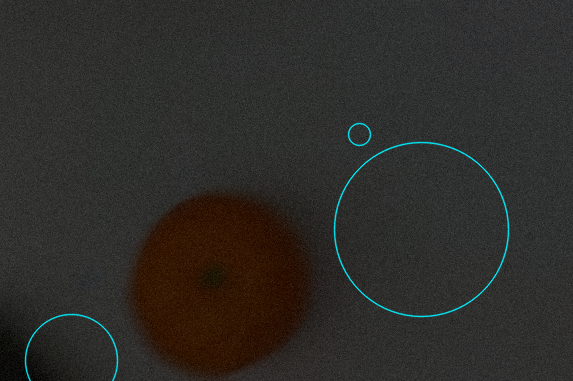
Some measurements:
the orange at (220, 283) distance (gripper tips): 8.1 inches
